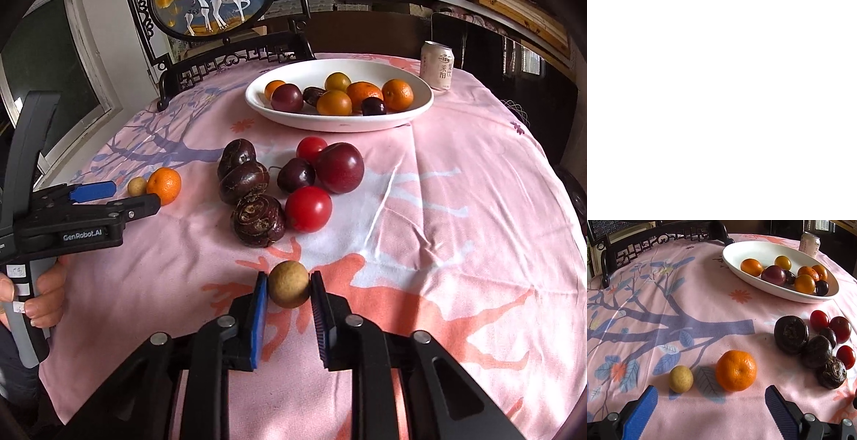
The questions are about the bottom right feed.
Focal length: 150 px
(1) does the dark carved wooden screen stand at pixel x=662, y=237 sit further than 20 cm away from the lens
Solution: yes
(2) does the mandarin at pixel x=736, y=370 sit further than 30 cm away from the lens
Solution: no
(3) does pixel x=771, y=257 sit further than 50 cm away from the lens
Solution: no
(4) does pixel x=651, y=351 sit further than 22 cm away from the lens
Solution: no
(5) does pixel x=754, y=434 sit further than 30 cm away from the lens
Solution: no
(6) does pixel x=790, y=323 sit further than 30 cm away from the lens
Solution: no
